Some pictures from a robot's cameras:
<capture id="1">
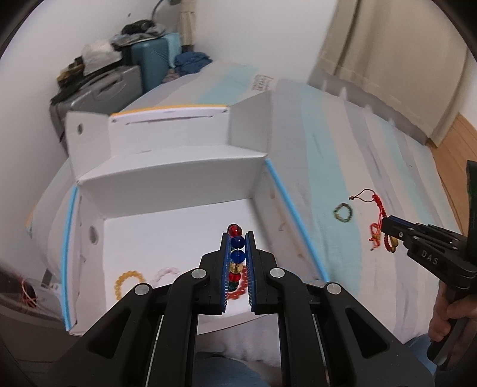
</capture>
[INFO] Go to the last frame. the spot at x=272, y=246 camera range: 13.1 inches.
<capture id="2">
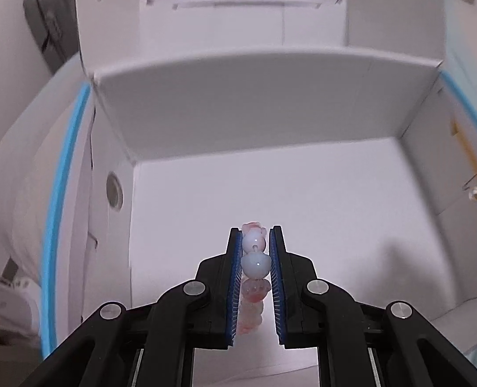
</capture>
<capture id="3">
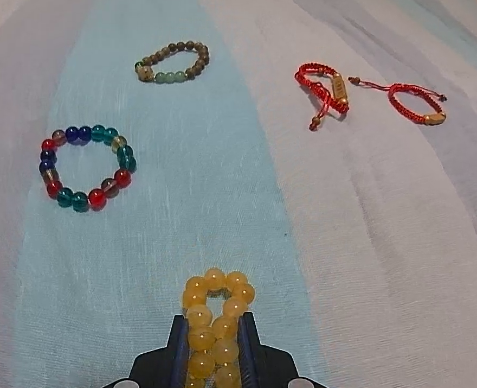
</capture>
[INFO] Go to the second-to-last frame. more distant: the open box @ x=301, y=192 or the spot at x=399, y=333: The open box @ x=301, y=192.
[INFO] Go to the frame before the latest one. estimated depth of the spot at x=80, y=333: 2.2 inches.
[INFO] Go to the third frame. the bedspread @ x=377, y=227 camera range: 7.3 inches.
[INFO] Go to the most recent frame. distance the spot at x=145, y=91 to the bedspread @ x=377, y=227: 7.3 inches.
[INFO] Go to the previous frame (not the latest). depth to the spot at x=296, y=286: 3.2 inches.
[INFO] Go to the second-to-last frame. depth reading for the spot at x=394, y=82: 8.6 inches.
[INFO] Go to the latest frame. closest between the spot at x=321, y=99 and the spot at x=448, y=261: The spot at x=448, y=261.
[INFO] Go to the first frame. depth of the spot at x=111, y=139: 15.5 inches.
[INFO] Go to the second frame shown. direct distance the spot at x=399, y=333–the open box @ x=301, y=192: 8.5 inches.
